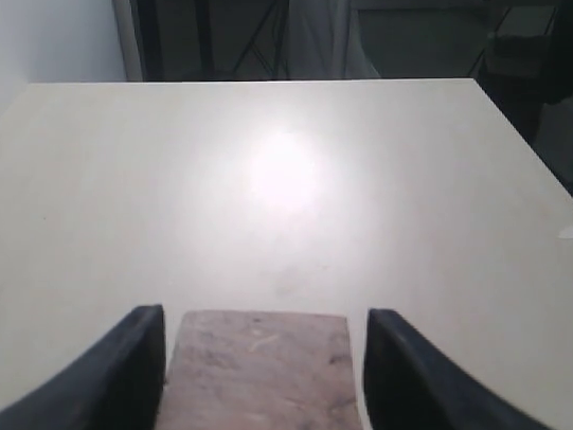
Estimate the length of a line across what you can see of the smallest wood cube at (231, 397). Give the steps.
Physical span ≈ 3.7 cm
Edge pixels: (163, 397), (356, 397)
Span in the image = 356 − 163 = 193 px
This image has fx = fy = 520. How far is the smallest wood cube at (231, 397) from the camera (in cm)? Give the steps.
Distance = focal length × physical span / span in the image = 520 × 3.7 / 193 = 10.0 cm
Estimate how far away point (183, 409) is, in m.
0.098
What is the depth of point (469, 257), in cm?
47.9
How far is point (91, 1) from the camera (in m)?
1.102
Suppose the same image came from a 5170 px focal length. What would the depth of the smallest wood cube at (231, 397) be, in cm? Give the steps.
Distance = focal length × physical span / span in the image = 5170 × 3.7 / 193 = 99.1 cm
